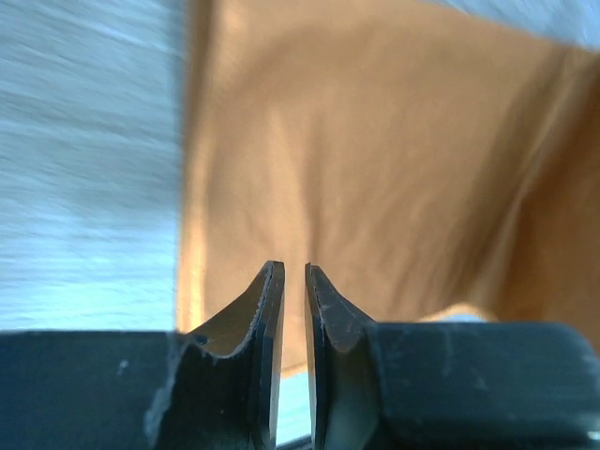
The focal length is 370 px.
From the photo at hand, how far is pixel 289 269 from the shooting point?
215mm

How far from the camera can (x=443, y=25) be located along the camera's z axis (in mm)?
197

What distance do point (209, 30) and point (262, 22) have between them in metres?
0.022

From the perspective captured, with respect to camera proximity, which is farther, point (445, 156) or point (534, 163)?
point (534, 163)

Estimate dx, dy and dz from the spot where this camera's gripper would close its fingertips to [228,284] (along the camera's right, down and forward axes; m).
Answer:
(-0.035, 0.012, 0.047)

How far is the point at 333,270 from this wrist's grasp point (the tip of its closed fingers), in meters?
0.090

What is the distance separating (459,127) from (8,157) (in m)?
0.239

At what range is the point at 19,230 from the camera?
133 millimetres

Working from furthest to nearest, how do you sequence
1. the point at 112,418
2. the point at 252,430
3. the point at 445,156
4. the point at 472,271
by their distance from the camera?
the point at 472,271 → the point at 445,156 → the point at 252,430 → the point at 112,418

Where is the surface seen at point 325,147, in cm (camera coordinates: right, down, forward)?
(1.3, -4.1, 19.0)

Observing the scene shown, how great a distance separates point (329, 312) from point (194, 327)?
0.126m

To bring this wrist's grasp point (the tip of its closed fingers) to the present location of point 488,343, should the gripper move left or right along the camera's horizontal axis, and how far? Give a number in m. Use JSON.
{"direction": "right", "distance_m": 0.020}

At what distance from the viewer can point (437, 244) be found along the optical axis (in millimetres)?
289

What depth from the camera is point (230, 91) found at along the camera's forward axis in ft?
0.498

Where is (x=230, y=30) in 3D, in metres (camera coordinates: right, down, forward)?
(-0.027, -0.076, 0.141)

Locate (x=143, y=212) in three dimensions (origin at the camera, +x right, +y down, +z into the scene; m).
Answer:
(-0.066, -0.006, 0.155)

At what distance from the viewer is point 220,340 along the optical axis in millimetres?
74

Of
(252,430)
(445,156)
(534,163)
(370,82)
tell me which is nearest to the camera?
(252,430)

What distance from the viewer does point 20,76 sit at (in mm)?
115

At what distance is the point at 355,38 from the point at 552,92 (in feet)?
0.668

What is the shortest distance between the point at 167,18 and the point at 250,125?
51mm

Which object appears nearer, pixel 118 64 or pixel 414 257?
pixel 118 64

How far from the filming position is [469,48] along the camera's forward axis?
214 mm

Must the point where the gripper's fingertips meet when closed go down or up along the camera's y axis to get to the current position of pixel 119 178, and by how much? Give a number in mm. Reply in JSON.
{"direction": "up", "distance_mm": 37}

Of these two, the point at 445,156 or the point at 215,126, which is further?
the point at 445,156

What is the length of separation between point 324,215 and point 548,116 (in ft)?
0.723

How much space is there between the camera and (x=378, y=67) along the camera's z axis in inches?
7.31
